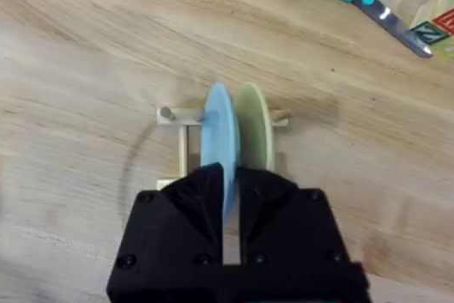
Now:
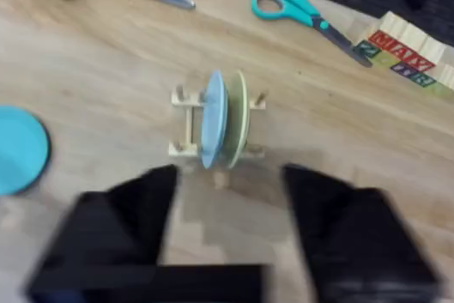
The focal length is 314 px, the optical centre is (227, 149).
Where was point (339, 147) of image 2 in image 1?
[385, 170]
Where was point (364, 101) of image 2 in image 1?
[418, 106]
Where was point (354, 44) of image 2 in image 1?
[408, 25]
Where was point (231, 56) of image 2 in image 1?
[238, 48]
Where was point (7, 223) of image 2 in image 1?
out of view
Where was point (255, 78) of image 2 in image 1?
[272, 80]
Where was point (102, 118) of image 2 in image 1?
[61, 144]
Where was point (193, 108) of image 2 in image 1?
[188, 127]
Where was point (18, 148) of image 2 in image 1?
out of view
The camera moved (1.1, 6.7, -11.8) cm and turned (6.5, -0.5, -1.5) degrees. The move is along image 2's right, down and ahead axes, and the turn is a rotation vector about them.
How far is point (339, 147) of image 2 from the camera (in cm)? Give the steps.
Match in image 1: (385, 170)
Lens distortion: small
Without the rotation = (385, 170) rotated by (-6.5, 0.5, 1.5) degrees = (390, 211)
Parallax in y = 211 − 147 = 64 px
Pixels from centre = 211 − 149 = 62 px
Depth = (focal length × move down − pixels from centre × move ahead) / parallax = (314 × 6.7 − 62 × (-11.8)) / 64 = (2103.8 − (-731.6)) / 64 = 2835.4 / 64 = 44.3 cm
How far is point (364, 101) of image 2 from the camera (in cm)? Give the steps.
Match in image 1: (418, 106)
Lens distortion: small
Without the rotation = (418, 106) rotated by (-6.5, 0.5, 1.5) degrees = (421, 147)
Parallax in x = 421 − 364 = 57 px
Pixels from centre = 421 − 227 = 194 px
Depth = (focal length × move right − pixels from centre × move ahead) / parallax = (314 × 1.1 − 194 × (-11.8)) / 57 = (345.4 − (-2289.2)) / 57 = 2634.6 / 57 = 46.2 cm
